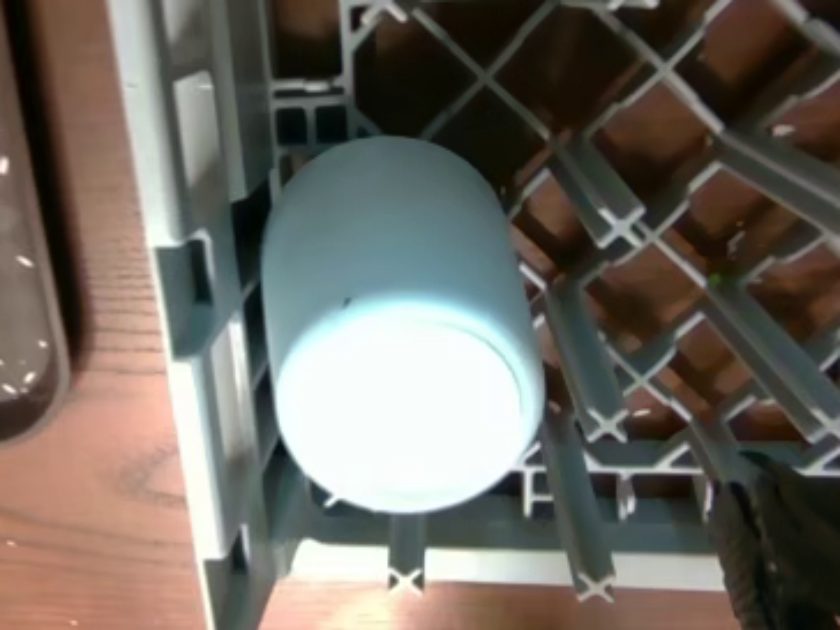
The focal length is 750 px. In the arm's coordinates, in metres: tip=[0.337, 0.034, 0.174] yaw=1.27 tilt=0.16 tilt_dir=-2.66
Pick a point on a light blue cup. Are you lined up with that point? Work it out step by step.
Light blue cup: at (395, 335)
Spot straight below the gripper: (365, 333)
Offset right in the picture ≈ 0.006 m
Offset up in the picture ≈ 0.000 m
Picture right, in the arm's axes = (cos(yaw), sin(yaw)) = (cos(1.27), sin(1.27)) = (0.296, 0.955)
Picture up, in the arm's axes = (-sin(yaw), cos(yaw)) = (-0.955, 0.296)
Move = offset right · picture right + offset up · picture up = 0.006 · (0.296, 0.955) + 0.000 · (-0.955, 0.296) = (0.002, 0.006) m
New position = tip + move = (0.337, 0.034) + (0.002, 0.006) = (0.339, 0.040) m
Length of the move = √(0.002² + 0.006²) = 0.006 m
Lined up (within 0.02 m)? 0.006 < 0.02, so yes
